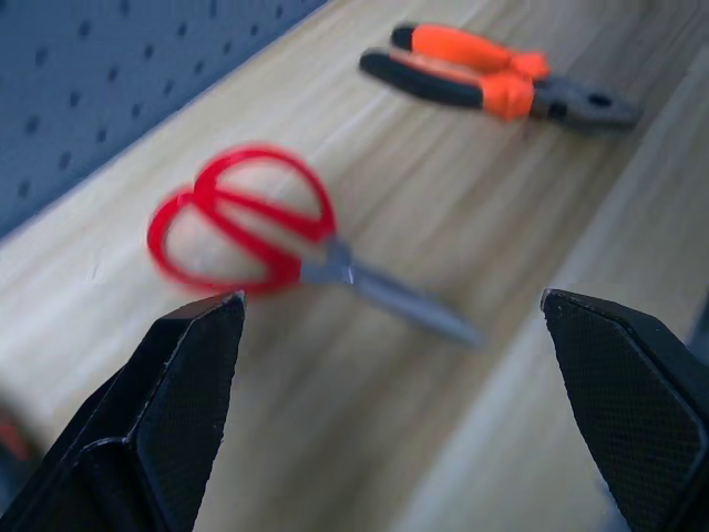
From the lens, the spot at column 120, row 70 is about 246 mm away.
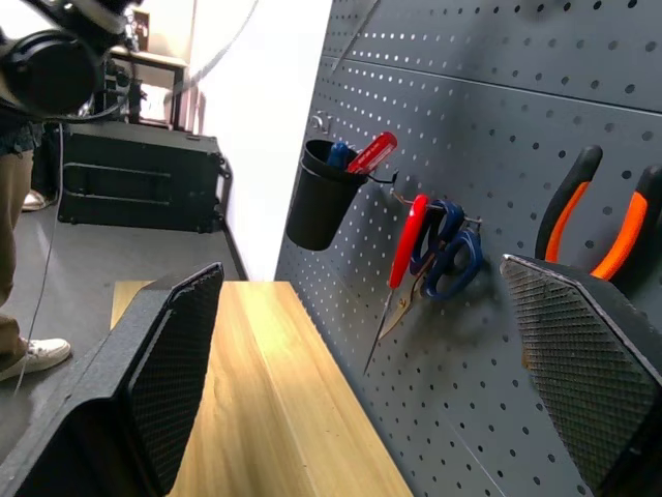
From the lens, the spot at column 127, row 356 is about 61 mm away.
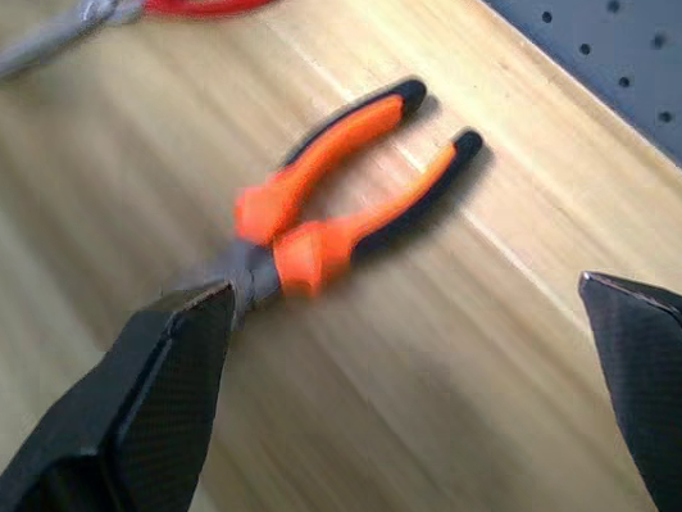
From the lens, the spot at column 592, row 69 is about 247 mm away.
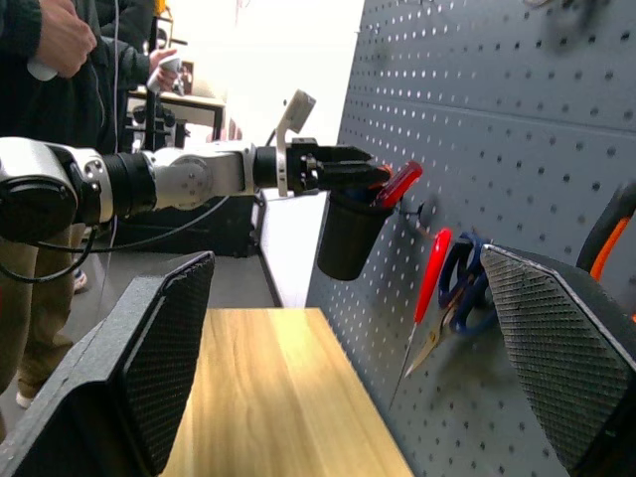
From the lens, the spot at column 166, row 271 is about 81 mm away.
